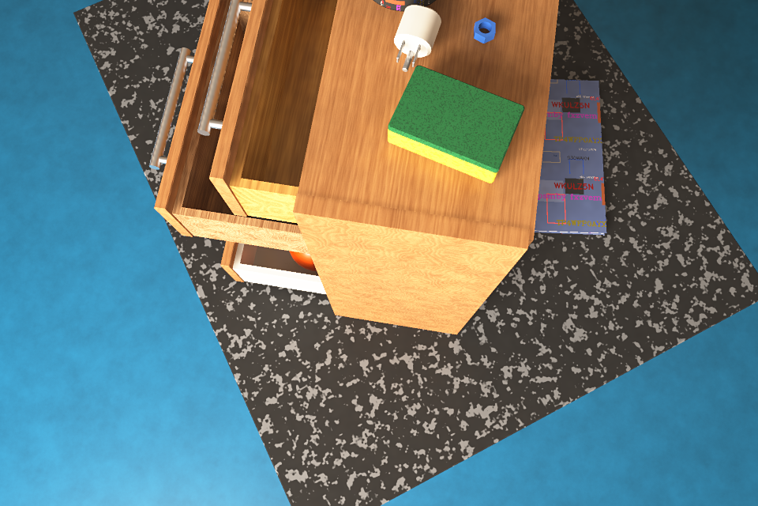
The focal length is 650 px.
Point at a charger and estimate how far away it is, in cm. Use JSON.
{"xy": [416, 33], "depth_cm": 49.5}
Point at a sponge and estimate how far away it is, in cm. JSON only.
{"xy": [454, 123], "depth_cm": 47.4}
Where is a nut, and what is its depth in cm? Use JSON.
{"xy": [486, 25], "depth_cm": 52.2}
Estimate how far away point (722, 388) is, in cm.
160.2
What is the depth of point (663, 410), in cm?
158.8
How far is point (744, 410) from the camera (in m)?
1.588
